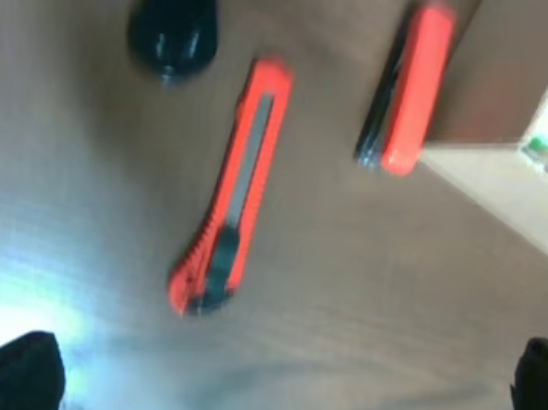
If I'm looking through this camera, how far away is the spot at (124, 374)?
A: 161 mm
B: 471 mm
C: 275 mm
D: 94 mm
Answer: C
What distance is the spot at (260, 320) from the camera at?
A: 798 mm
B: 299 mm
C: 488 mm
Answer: B
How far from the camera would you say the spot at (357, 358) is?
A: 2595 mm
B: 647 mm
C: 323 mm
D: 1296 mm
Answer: C
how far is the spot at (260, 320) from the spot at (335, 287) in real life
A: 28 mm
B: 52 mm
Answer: B
